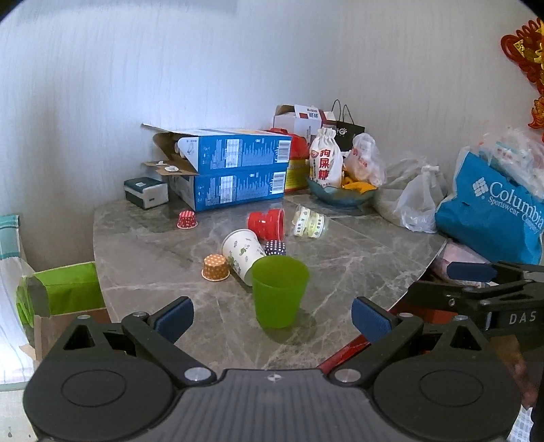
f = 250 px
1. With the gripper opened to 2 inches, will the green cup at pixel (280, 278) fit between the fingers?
no
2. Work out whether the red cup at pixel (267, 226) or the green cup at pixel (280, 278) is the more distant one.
the red cup
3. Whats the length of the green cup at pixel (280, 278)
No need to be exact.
4 inches
